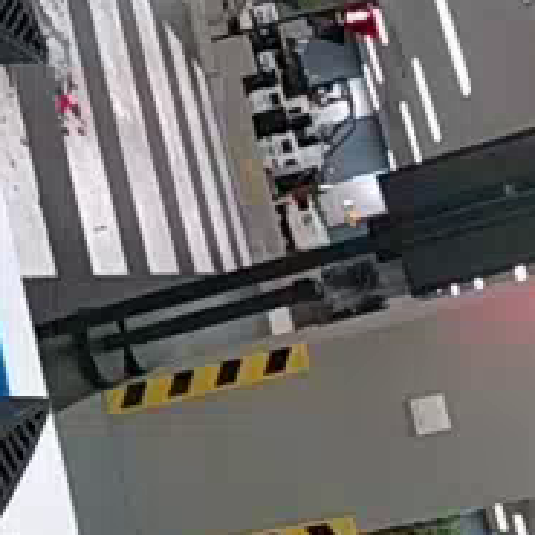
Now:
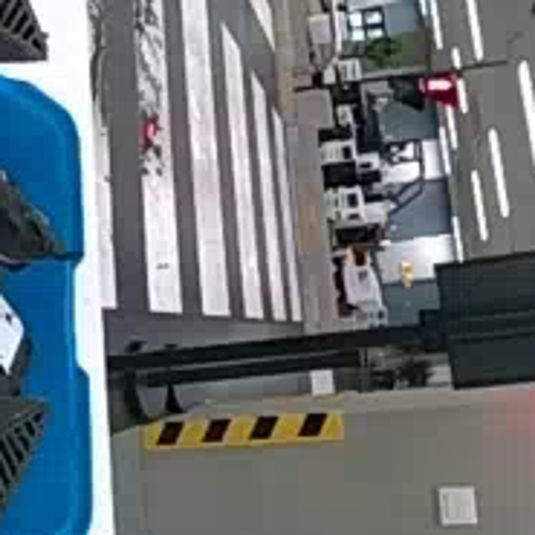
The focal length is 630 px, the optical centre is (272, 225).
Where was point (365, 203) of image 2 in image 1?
[300, 148]
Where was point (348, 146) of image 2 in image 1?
[275, 92]
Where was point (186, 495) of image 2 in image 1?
[160, 453]
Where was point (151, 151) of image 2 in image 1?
[69, 111]
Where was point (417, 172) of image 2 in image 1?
[347, 110]
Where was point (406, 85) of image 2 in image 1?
[324, 20]
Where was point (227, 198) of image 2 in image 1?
[158, 154]
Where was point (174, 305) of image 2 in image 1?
[119, 266]
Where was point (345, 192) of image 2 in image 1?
[278, 139]
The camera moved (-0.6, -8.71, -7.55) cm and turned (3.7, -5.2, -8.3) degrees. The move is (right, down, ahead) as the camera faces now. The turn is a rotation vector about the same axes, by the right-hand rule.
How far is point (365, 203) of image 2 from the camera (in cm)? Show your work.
In image 1: (300, 148)
Lens distortion: small
Without the rotation = (300, 148) rotated by (-3.7, 5.2, 8.3) degrees = (365, 197)
Parallax in y = 197 - 203 = -6 px, too small to triangulate
Depth by eye ≈ 913.3 cm
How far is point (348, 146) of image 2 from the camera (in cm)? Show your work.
In image 1: (275, 92)
Lens distortion: small
Without the rotation = (275, 92) rotated by (-3.7, 5.2, 8.3) degrees = (348, 139)
Parallax in y = 139 - 146 = -7 px, too small to triangulate
Depth by eye ≈ 888.2 cm
